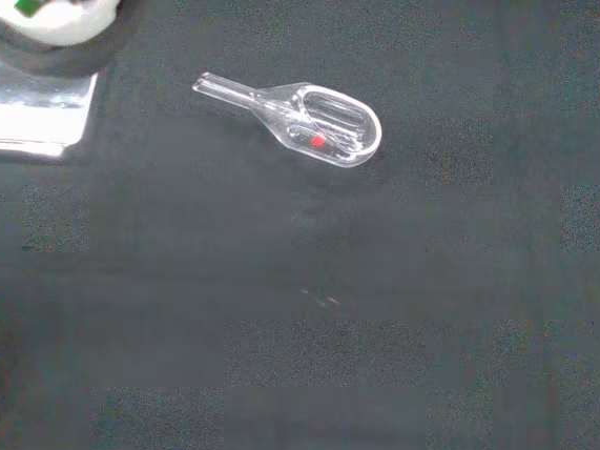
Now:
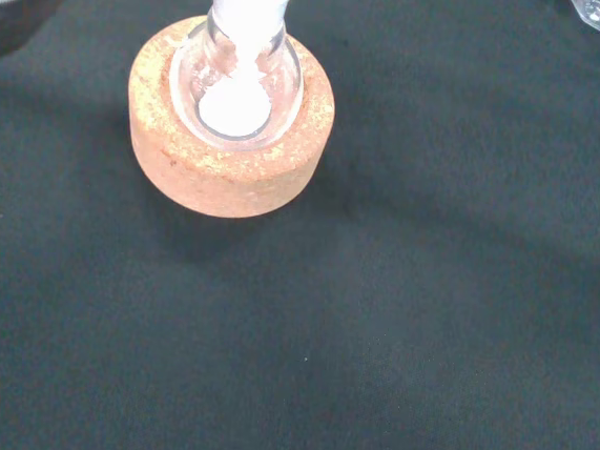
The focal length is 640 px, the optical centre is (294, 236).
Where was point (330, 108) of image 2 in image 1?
out of view
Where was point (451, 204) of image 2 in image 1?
[126, 406]
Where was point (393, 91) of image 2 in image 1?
[73, 293]
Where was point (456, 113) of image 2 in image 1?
[140, 298]
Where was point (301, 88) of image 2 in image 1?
out of view
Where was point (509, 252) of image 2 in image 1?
[184, 447]
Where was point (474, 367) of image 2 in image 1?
out of view
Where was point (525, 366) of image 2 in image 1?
out of view
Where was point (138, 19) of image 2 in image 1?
out of view
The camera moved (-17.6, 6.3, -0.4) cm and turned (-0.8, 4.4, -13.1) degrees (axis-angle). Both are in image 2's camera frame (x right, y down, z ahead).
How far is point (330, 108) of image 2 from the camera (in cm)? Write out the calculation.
Same point in image 1: out of view, so can't triangulate
Estimated depth ≈ 25.1 cm
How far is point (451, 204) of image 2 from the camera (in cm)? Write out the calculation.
Same point in image 1: (126, 406)
Lens distortion: small
With the camera's turn undone = (126, 406) rotated by (0.8, -4.4, 13.1) degrees = (39, 352)
Disparity in x = 39 - 451 = -412 px
Pixels from centre = 39 - 294 = -255 px
Depth = (focal length × move right - pixels from centre × move ahead) / disparity = (640 × (-17.6) - (-255) × (-0.4)) / (-412) = (-11264 - 102) / (-412) = -11366 / (-412) = 27.6 cm
